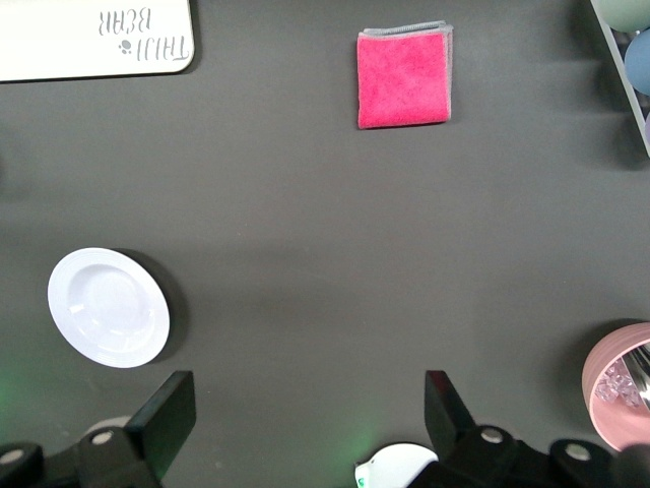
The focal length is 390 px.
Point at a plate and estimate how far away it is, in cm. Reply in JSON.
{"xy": [108, 306], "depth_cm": 68.1}
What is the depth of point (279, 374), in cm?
67.6
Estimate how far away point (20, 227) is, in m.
0.68
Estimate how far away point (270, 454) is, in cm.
72.9
